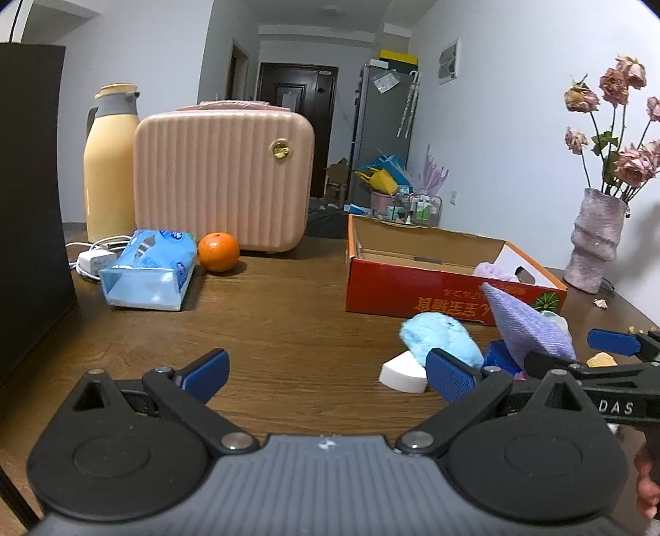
<question>Please report the distance between the lens and the white sponge @ 402,373. Roughly is fine.</question>
<answer>~26 centimeters</answer>
<question>Between the blue plush @ 437,336 and the orange @ 219,251, which is at greater depth?</question>
<answer>the orange</answer>
<question>Ranking the tissue pack @ 149,267 and the pink ribbed case @ 223,181 by distance from the camera, which comes out farther?</question>
<answer>the pink ribbed case</answer>
<question>Quick one: depth of the yellow thermos @ 109,164? Roughly is fine.</question>
<answer>~42 centimeters</answer>
<question>how far away is the point at 495,38 from the camera in this shot
Roughly is fine.</question>
<answer>~115 centimeters</answer>
<question>So how far away from us is the point at 344,292 in this picture? Roughly is fine.</question>
<answer>~42 centimeters</answer>
<question>Along the viewing direction, how far away is the point at 474,229? Roughly is fine.</question>
<answer>~157 centimeters</answer>
<question>What depth would a depth sensor at the camera report for the point at 74,278? Roughly is fine.</question>
<answer>~35 centimeters</answer>
